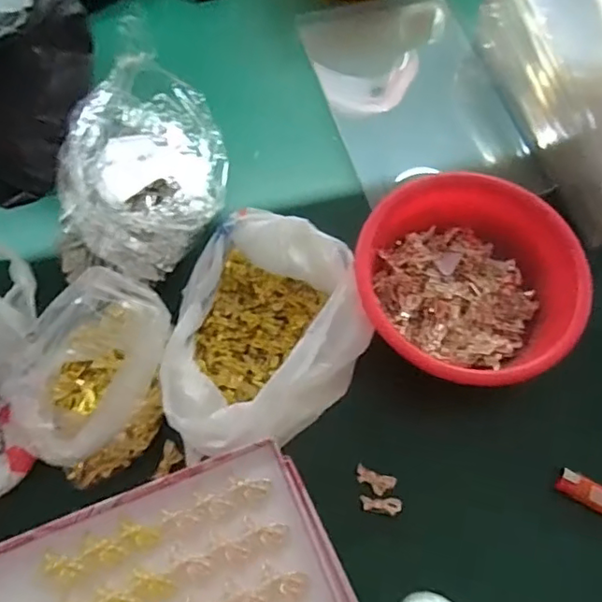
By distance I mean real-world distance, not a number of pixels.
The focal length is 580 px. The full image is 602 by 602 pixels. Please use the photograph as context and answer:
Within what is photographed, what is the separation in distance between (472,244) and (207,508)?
0.337m

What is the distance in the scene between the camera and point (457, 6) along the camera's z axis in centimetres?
69.3

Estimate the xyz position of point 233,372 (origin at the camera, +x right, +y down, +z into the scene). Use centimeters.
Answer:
(-5.8, 6.1, 49.8)

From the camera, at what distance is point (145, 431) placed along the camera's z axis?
1.542 feet

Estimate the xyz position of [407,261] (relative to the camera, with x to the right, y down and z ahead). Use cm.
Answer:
(9.7, -3.6, 53.3)

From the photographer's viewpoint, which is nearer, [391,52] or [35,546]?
[35,546]

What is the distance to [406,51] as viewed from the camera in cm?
78.4

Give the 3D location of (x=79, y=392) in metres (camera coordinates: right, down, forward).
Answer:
(-0.180, 0.074, 0.473)

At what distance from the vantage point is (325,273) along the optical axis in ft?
1.645

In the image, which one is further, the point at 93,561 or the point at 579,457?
the point at 579,457

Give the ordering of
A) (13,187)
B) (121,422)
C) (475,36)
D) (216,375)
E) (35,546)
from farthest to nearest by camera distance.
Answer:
(475,36), (13,187), (216,375), (121,422), (35,546)

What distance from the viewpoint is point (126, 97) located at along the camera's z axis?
55.2cm

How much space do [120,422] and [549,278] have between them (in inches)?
14.93

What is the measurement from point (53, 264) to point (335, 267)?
0.846 feet

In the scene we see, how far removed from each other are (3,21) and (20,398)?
0.298 m

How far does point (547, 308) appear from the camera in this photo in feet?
1.668

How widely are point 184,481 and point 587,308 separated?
1.148ft

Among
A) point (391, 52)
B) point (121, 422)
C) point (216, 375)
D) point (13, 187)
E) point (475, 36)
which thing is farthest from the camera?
point (391, 52)

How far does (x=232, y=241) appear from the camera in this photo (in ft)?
1.680

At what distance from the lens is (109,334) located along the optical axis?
490mm

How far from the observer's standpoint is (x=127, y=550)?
0.394 meters

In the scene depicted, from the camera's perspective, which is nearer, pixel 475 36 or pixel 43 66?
pixel 43 66
